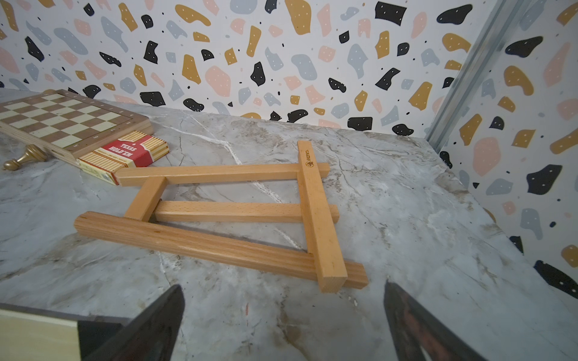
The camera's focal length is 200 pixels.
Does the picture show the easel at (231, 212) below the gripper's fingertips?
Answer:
no
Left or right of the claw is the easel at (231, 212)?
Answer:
left
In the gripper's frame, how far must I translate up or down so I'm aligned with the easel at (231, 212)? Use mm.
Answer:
51 millimeters down
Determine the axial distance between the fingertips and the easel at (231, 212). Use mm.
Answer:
around 133 millimeters
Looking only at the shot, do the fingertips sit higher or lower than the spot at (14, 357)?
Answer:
higher
